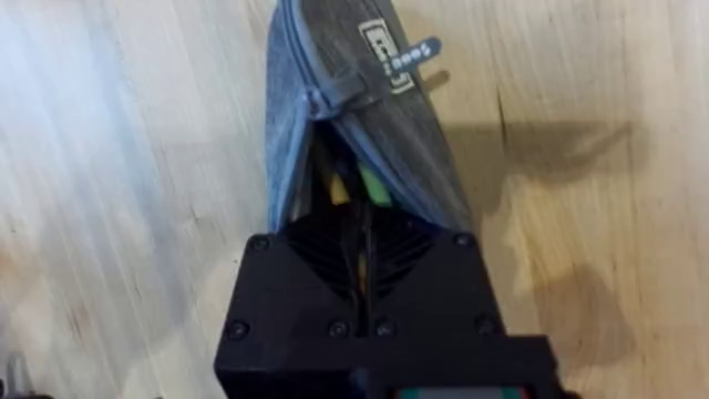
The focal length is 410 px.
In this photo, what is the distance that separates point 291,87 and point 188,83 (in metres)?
0.124

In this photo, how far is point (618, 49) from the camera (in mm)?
222

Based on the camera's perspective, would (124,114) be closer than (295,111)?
No

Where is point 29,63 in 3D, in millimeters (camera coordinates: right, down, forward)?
(-231, -91, 283)

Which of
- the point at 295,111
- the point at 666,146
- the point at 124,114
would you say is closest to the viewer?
the point at 295,111

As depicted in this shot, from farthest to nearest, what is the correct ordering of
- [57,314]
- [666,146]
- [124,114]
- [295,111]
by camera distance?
[57,314]
[124,114]
[666,146]
[295,111]

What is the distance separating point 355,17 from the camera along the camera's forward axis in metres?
0.192

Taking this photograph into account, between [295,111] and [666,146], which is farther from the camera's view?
[666,146]

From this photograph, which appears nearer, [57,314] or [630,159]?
[630,159]

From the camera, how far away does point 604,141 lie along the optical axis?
231mm

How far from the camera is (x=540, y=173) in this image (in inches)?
9.40

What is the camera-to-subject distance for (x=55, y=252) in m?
0.304

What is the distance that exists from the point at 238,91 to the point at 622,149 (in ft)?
0.762

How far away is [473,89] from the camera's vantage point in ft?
0.779

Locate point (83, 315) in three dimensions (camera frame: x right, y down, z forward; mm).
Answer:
(-210, 93, 309)

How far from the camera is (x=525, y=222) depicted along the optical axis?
244 mm

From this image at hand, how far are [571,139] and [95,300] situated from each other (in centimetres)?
34.7

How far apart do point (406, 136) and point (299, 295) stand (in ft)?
0.290

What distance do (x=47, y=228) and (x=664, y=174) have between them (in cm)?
41.3

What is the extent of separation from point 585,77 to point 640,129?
0.043m

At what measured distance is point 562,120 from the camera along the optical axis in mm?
232

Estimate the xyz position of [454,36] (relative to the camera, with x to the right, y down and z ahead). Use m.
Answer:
(0.055, -0.091, 0.235)

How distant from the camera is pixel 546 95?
0.232m
